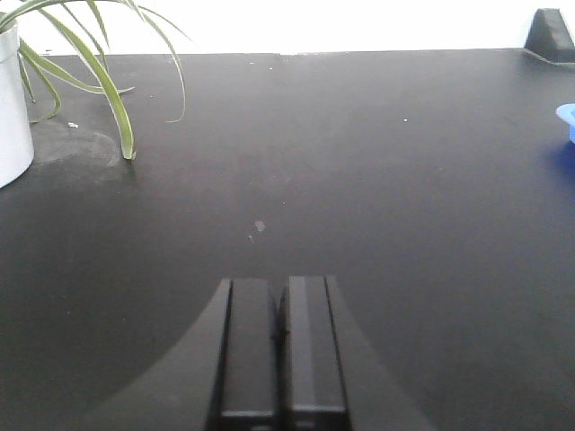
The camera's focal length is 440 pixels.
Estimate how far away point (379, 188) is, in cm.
43.2
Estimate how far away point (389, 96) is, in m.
0.632
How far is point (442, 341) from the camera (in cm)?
28.3
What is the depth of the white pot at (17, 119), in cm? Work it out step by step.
Physical size ≈ 13.5 cm
Endpoints: (17, 32), (17, 177)
Size in the image = 177 - 32 = 145 px
Depth = focal length * physical size / size in the image = 440 * 13.5 / 145 = 41.0 cm
